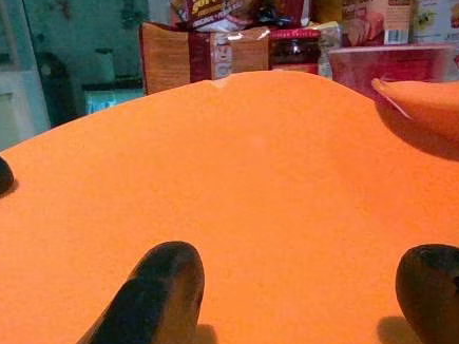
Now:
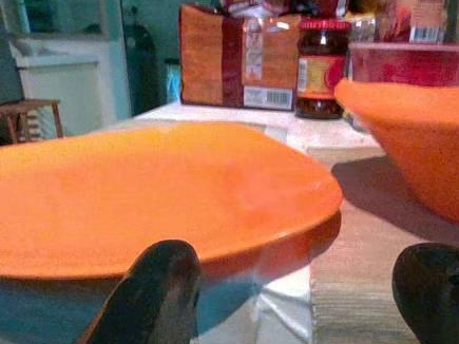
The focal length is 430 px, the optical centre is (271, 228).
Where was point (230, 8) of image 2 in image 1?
[195, 23]
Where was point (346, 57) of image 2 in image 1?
[318, 63]
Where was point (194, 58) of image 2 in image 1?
[160, 76]
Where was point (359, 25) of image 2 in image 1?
[324, 33]
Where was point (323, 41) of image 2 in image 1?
[296, 50]
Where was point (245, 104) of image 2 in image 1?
hidden
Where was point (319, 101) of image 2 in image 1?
hidden
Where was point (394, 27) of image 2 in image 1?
[367, 32]
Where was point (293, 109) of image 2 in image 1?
hidden
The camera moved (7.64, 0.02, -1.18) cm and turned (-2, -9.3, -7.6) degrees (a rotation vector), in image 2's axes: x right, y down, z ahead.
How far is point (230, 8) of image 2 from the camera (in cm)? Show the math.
In image 1: (195, 23)
Lens distortion: small
Without the rotation = (195, 23) rotated by (2, 9.3, 7.6) degrees = (294, 3)
Shift in x = 294 - 230 = 64 px
Pixels from centre = 294 - 271 = 23 px
Depth = (focal length · move right - pixels from centre · move ahead) / shift = (430 · 7.64 - 23 · (-1.18)) / 64 = (3285.2 - (-27.14)) / 64 = 3312.34 / 64 = 51.8 cm
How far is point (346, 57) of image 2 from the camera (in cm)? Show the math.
In image 1: (318, 63)
Lens distortion: small
Without the rotation = (318, 63) rotated by (2, 9.3, 7.6) degrees = (415, 52)
Shift in x = 415 - 346 = 69 px
Pixels from centre = 415 - 271 = 144 px
Depth = (focal length · move right - pixels from centre · move ahead) / shift = (430 · 7.64 - 144 · (-1.18)) / 69 = (3285.2 - (-169.92)) / 69 = 3455.12 / 69 = 50.1 cm
